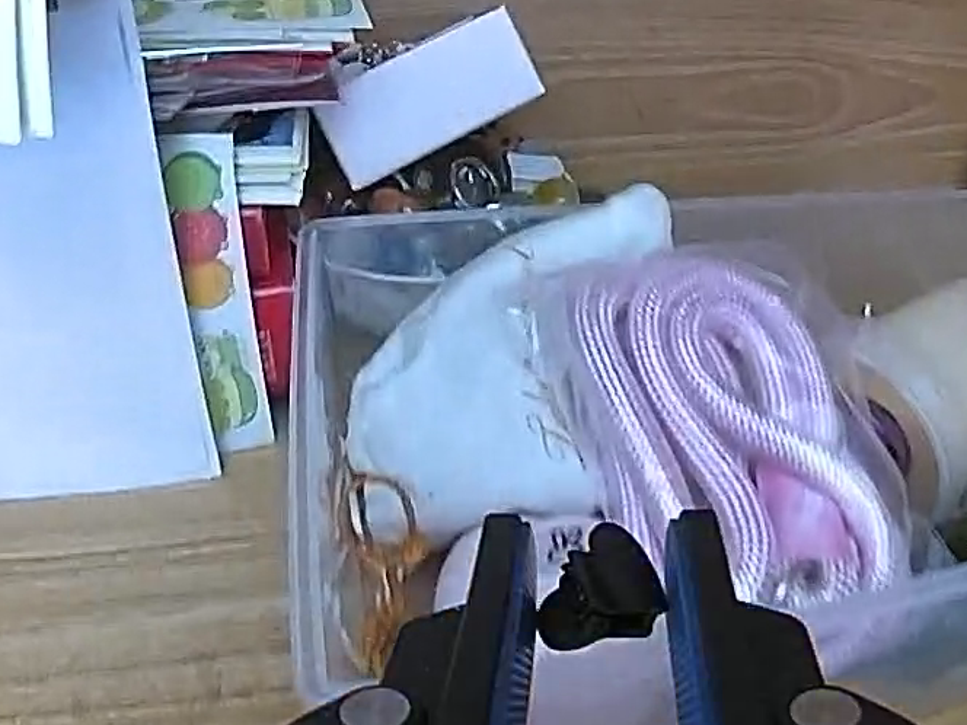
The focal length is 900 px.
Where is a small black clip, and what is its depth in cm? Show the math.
Location: (609, 593)
Endpoints: (583, 646), (637, 543)
Span in pixels = sqrt((637 - 583)^2 + (646 - 543)^2) = 116 px
True span: about 1.6 cm
Depth = focal length * true span / span in pixels = 900 * 1.6 / 116 = 12.4 cm
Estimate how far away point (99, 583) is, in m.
0.224
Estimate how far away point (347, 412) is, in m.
0.232
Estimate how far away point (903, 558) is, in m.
0.198
